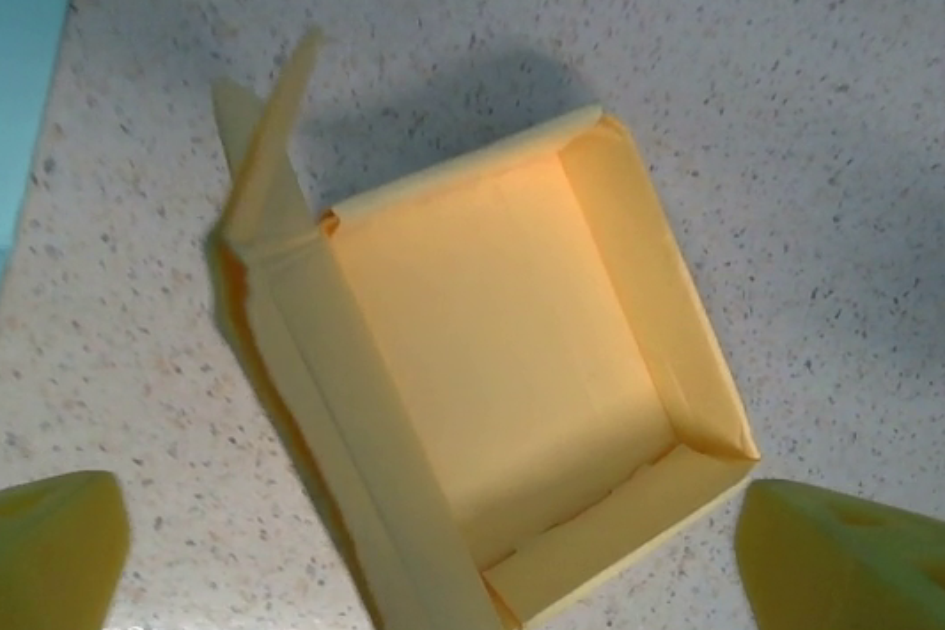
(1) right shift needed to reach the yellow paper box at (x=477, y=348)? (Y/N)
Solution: Y.
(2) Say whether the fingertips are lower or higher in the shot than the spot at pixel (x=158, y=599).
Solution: Higher.
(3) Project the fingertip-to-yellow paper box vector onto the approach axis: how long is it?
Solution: 15.3 cm.
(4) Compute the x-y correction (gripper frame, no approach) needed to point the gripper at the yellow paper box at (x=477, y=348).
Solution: 1.8 cm right, 7.8 cm down.
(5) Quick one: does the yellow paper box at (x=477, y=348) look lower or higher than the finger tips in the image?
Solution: Higher.
